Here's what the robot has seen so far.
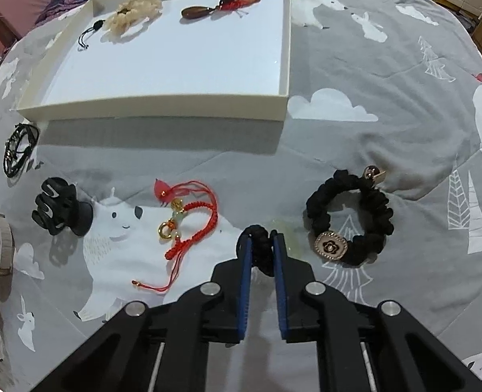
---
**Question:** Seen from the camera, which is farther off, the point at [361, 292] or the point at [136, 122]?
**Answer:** point at [136, 122]

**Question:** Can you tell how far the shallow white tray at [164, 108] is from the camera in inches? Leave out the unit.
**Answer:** 7.6

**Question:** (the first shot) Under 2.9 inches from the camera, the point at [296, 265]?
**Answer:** no

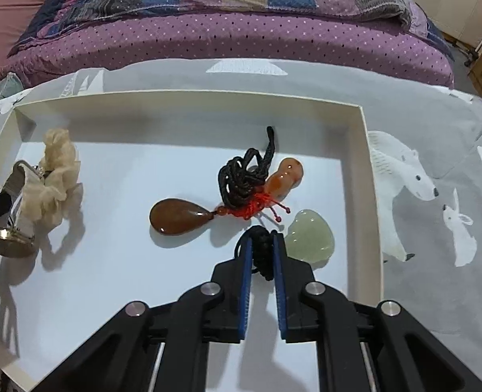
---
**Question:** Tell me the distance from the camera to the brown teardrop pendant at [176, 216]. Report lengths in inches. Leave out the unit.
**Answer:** 5.8

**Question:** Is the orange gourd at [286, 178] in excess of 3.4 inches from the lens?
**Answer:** yes

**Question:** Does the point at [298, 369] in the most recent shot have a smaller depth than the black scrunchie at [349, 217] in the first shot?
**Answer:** yes

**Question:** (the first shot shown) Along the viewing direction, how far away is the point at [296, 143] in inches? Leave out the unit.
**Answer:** 7.5

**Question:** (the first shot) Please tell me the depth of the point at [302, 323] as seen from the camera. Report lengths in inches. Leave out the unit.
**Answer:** 2.5

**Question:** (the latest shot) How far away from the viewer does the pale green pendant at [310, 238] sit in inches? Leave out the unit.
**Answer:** 5.5

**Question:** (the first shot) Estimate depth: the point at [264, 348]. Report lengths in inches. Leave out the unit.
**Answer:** 6.0

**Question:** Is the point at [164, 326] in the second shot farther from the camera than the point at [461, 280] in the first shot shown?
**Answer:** no

